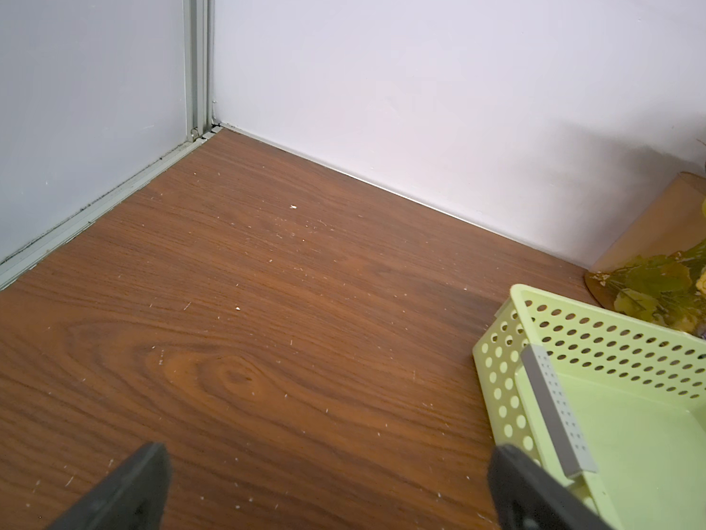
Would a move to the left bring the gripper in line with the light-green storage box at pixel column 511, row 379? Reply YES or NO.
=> NO
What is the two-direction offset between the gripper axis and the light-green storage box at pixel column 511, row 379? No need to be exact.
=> right: 6 in / down: 4 in
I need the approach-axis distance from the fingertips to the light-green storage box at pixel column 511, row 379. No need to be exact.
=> 5 in
